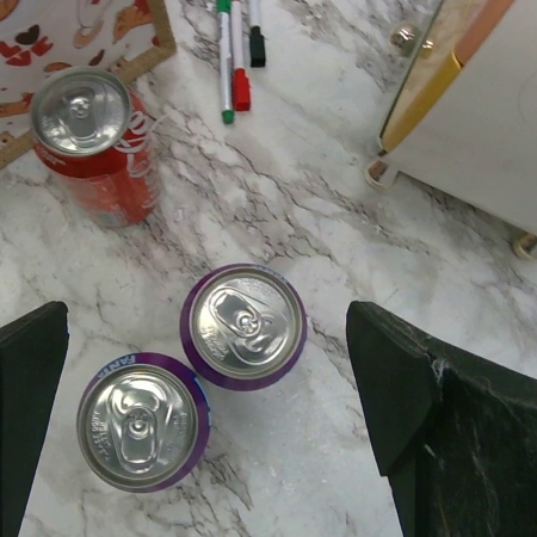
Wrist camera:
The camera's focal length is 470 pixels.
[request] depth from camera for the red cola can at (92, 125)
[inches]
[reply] 9.8
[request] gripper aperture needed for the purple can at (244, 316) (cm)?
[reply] 6.1
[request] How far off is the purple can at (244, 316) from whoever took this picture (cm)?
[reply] 22.8
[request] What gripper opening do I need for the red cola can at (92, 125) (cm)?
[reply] 6.1
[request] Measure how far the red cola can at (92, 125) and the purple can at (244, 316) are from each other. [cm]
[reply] 12.8
